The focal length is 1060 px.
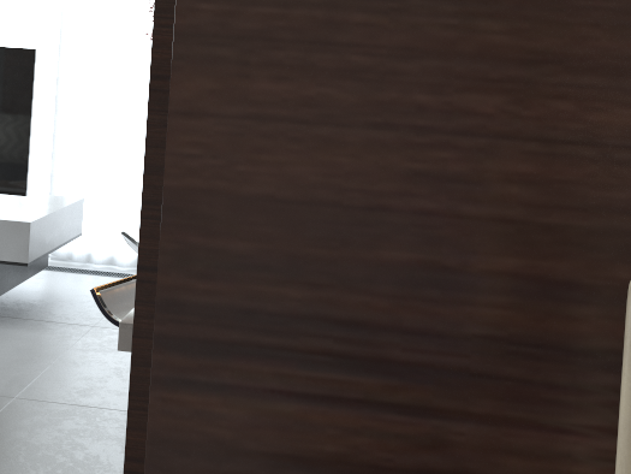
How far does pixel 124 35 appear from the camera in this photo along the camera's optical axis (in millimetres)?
6124

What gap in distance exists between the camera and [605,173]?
48 cm

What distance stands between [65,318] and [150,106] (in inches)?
126

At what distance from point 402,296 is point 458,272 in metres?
0.03

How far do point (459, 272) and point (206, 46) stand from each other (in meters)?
0.15

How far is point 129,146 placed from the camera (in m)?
6.29

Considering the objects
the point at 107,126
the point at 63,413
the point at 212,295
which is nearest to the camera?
the point at 212,295

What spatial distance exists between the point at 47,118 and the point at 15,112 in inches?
54.6

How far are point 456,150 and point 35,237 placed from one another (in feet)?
15.2

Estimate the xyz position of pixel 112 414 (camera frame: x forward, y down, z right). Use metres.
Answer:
(3.97, 0.64, -0.74)

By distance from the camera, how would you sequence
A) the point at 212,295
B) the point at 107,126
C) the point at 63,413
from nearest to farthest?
1. the point at 212,295
2. the point at 63,413
3. the point at 107,126

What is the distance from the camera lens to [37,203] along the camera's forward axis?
17.5 feet

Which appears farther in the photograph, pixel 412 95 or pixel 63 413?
pixel 63 413

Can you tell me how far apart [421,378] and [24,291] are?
5384 millimetres

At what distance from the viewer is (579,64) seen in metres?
0.47

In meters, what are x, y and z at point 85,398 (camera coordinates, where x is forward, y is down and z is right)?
(4.10, 0.60, -0.87)

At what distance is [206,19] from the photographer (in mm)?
482

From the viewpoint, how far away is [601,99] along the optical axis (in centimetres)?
48

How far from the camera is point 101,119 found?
6272 mm

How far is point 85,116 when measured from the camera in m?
6.27

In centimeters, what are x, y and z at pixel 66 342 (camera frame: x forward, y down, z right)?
(480, 47, -111)

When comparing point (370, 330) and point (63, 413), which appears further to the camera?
point (63, 413)

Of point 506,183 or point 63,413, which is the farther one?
point 63,413
